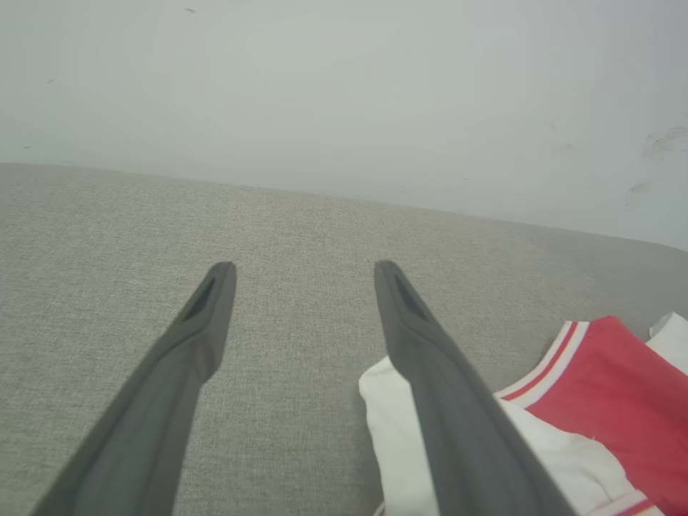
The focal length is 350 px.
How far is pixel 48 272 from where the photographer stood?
0.756 feet

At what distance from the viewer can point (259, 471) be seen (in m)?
0.17

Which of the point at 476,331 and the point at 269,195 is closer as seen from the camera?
the point at 476,331

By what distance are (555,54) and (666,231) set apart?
531mm

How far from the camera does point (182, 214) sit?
1.073 feet

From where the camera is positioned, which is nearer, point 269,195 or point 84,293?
point 84,293

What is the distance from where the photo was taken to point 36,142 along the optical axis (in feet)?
1.64

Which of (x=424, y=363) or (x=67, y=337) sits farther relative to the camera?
(x=67, y=337)

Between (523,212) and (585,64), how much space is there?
268mm

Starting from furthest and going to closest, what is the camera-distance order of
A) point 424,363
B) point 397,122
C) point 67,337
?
point 397,122 → point 67,337 → point 424,363

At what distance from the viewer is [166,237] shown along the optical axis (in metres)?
0.29

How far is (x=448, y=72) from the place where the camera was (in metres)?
0.53

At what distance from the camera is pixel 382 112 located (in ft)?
1.82

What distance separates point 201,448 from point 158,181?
1.058 ft

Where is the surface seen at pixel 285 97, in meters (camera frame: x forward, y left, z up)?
(0.519, 0.090, 0.246)

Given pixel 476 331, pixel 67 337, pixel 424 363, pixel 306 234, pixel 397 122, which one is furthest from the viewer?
pixel 397 122

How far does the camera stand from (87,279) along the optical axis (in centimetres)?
23.4

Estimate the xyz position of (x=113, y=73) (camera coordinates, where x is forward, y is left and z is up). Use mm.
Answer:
(462, 333, 268)

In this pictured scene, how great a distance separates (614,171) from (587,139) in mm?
106

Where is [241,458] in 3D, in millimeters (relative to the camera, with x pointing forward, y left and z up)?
(171, 51, -100)

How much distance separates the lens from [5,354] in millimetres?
179

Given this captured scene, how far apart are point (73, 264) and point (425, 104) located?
52.1 centimetres

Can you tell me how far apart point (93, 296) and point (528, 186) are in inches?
27.87
